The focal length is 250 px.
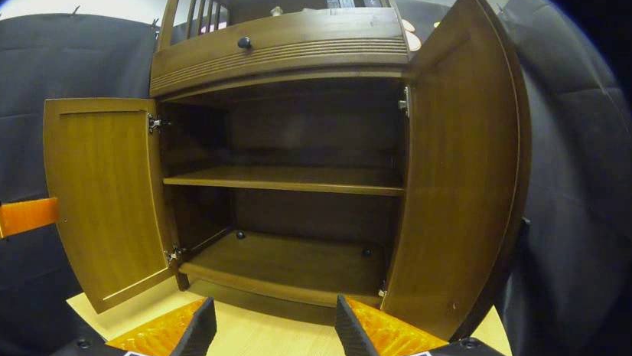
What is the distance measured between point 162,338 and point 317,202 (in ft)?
2.41

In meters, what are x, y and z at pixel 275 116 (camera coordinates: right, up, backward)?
(-0.125, 0.227, -0.772)

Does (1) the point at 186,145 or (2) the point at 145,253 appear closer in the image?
(2) the point at 145,253

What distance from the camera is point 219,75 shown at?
0.42 meters

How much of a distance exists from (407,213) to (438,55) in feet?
0.86

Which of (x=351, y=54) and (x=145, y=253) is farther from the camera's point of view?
(x=145, y=253)

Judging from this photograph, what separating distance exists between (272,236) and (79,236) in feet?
2.05

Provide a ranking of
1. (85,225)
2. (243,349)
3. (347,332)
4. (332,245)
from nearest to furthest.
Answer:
(347,332), (85,225), (243,349), (332,245)

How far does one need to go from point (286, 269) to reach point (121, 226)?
44.1cm

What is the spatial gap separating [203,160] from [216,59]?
377 millimetres

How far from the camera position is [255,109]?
779 millimetres

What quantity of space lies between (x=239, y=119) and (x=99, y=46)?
0.96m

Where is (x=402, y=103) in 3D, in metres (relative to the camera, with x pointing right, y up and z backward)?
(0.143, 0.137, -0.368)

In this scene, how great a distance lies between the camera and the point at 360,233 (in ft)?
2.60

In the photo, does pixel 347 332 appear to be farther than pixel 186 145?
No

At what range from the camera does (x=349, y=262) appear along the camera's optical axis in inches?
26.41

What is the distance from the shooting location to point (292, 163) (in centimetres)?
79.1

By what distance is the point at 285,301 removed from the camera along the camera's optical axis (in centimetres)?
60.2

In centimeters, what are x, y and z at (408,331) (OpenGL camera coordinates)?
(5.0, -8.3, -9.3)

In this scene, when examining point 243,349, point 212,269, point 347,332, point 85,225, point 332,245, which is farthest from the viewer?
point 332,245

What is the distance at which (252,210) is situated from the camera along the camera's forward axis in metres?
0.86

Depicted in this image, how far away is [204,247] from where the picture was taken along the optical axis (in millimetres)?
702

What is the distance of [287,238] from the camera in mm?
827
